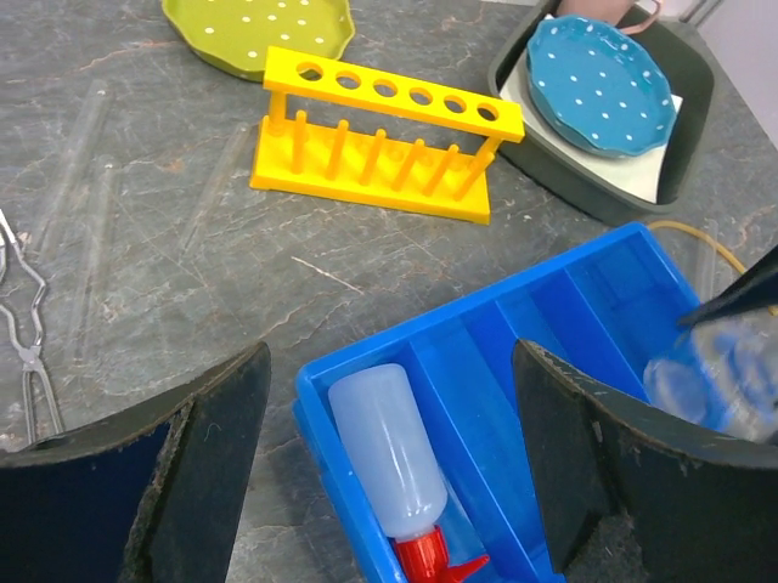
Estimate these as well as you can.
Question: How wide is the yellow rack located at column 306, row 158 where the fingers would close on it? Reply in plain English.
Answer: The estimated width of the yellow rack located at column 306, row 158 is 114 mm.

Question: What distance separates the yellow rack located at column 306, row 158 from the camera? Reply in plain English.
Answer: Relative to the camera, the yellow rack located at column 306, row 158 sits at a depth of 444 mm.

Question: What's the depth to the bottle located at column 379, row 424? Reply in plain English.
Answer: Relative to the camera, the bottle located at column 379, row 424 sits at a depth of 317 mm.

Question: How long would the yellow rack located at column 306, row 158 be if I held it up to a ruler? Reply in plain English.
Answer: End to end, the yellow rack located at column 306, row 158 spans about 221 mm.

